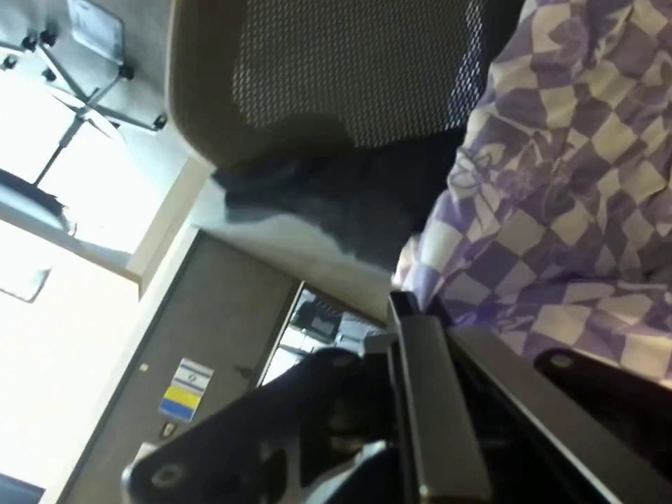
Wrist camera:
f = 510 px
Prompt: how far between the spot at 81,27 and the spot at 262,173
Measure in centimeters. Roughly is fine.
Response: 276 centimeters

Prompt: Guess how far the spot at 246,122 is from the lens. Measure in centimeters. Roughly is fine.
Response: 27 centimeters

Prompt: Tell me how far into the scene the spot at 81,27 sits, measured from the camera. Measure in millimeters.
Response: 2482 millimeters

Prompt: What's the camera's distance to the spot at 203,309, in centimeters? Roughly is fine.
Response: 442 centimeters

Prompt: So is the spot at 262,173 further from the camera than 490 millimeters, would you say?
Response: no

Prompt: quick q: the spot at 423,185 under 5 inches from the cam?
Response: no

